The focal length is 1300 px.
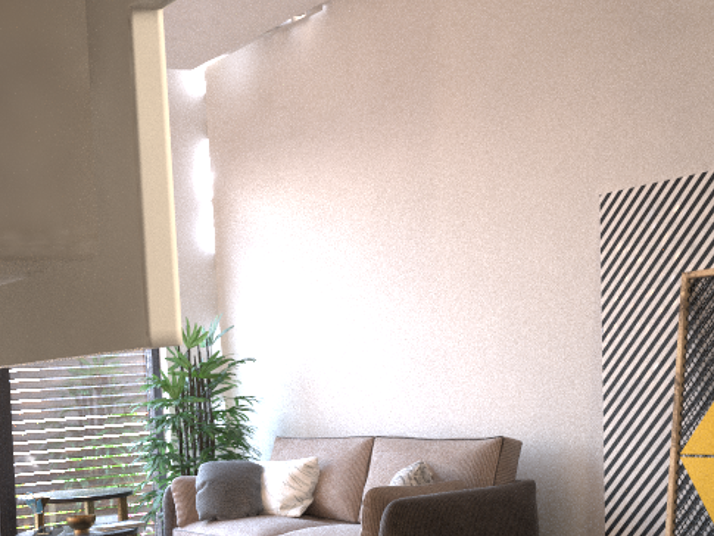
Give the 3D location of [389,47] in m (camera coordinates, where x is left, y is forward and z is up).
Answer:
(-0.18, 7.58, 1.27)

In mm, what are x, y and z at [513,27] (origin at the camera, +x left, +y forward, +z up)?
(-783, 6729, 1219)

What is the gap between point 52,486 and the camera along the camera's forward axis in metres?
8.56

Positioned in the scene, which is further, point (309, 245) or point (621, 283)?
point (309, 245)

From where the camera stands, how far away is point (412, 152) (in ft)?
24.3

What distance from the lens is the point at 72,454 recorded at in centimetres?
867

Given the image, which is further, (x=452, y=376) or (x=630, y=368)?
(x=452, y=376)

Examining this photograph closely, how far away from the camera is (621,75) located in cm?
614

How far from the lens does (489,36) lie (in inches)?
271

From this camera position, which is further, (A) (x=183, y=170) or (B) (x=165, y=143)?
(A) (x=183, y=170)

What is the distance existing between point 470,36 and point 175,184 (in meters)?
2.93

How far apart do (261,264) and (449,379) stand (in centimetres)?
206

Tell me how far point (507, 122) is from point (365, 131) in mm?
1229

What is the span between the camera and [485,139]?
691 cm

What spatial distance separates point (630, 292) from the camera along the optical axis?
6028 mm

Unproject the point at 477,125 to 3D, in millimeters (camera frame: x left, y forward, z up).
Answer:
(-628, 6955, 746)

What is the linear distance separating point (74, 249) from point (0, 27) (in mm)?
120

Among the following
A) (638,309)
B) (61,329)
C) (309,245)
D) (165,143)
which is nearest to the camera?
(165,143)

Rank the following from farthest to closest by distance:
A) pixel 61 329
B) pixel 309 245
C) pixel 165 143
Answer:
pixel 309 245, pixel 61 329, pixel 165 143

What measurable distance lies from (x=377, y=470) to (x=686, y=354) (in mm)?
1887

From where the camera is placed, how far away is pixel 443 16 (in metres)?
7.17

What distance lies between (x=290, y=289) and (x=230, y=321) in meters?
0.83

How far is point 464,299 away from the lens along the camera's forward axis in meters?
7.05
